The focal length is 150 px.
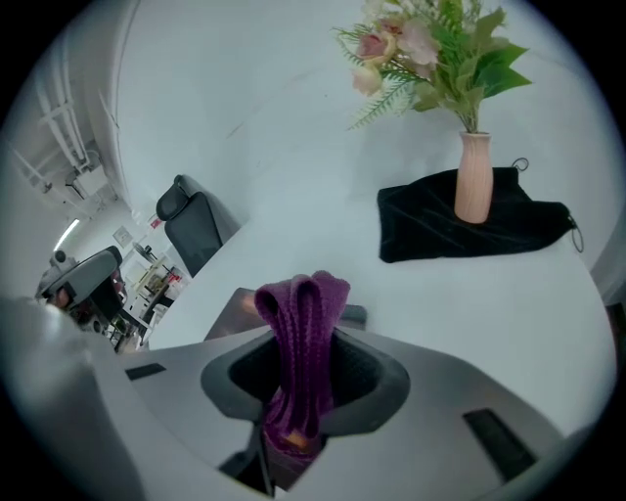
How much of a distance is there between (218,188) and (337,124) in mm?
561

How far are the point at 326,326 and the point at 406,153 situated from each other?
0.369 metres

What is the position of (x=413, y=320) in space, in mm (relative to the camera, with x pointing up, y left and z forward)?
(-72, -107, 131)

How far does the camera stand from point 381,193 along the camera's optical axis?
32.4 centimetres

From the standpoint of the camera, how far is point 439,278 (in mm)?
147

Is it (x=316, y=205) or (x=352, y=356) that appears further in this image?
(x=316, y=205)

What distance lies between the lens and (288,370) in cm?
8.0

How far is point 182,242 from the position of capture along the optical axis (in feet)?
2.541

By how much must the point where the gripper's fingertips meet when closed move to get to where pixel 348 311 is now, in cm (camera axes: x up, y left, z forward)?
(-1.7, -5.0, 5.7)

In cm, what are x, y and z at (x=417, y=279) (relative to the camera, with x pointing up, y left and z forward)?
(-3.4, -13.1, 16.1)

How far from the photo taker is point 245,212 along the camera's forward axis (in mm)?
621

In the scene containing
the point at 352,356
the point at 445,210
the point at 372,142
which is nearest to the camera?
the point at 352,356

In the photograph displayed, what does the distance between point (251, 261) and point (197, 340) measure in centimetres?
20.7

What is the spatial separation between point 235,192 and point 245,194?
0.196 feet

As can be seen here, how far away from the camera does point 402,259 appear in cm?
18.5

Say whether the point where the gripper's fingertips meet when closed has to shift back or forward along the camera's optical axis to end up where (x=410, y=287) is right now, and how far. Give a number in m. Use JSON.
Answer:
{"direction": "forward", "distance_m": 0.051}

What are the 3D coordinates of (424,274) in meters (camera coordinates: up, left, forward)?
(-0.028, -0.143, 0.160)

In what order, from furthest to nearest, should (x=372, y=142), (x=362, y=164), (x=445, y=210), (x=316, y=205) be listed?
(x=316, y=205)
(x=362, y=164)
(x=372, y=142)
(x=445, y=210)

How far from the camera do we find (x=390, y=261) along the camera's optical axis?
0.192 meters

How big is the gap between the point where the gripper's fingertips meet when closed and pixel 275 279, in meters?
0.168

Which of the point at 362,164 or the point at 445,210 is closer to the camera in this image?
the point at 445,210

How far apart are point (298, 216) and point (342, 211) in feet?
0.444

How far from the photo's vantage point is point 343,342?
0.266 ft

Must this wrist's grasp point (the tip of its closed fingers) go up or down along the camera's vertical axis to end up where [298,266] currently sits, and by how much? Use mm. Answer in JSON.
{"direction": "up", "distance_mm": 27}

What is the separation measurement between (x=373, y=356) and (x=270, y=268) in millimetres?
259

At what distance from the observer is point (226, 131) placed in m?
0.358

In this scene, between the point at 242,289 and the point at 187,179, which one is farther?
the point at 187,179
